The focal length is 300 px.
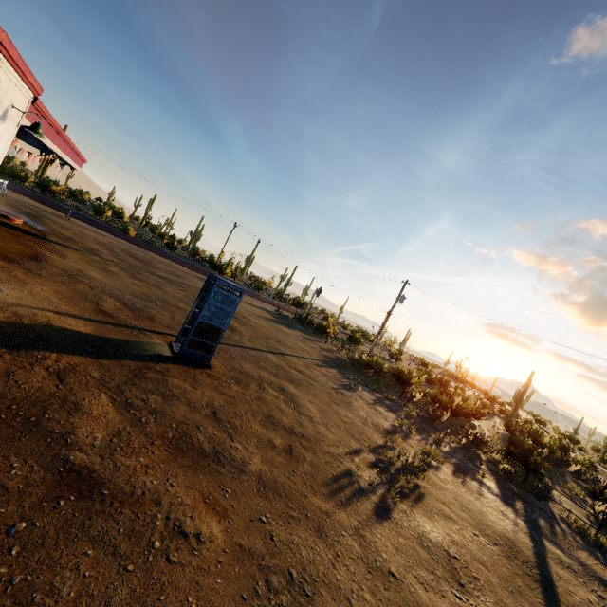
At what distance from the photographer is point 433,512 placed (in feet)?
25.4

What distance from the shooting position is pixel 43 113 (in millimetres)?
8578

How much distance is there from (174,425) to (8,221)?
55.2ft

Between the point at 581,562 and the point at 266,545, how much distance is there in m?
11.3

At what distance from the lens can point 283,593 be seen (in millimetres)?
3748

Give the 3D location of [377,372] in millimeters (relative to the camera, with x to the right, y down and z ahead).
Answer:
(6036, 5646, 24922)

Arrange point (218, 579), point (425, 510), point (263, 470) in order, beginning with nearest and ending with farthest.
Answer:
point (218, 579), point (263, 470), point (425, 510)

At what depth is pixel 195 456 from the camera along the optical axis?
5414 millimetres

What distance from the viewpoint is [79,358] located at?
21.5 ft

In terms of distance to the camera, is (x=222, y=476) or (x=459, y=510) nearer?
(x=222, y=476)

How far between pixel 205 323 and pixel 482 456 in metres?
16.3

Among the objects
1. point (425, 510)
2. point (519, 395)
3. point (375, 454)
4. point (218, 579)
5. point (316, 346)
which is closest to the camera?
point (218, 579)

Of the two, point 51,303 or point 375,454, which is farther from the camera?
point 375,454

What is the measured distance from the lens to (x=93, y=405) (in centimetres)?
531

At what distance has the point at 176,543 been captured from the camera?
3.69 m

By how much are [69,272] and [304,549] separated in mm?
12914

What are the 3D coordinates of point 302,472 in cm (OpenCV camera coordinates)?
(-3, 367, 659)

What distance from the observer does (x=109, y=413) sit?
17.5 feet

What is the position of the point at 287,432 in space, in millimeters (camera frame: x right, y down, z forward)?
(-418, 3431, 8102)

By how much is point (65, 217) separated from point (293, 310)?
30.8 m

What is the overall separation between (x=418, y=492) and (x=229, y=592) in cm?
669

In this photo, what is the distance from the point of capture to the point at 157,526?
12.3ft

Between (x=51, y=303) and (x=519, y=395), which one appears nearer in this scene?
(x=51, y=303)
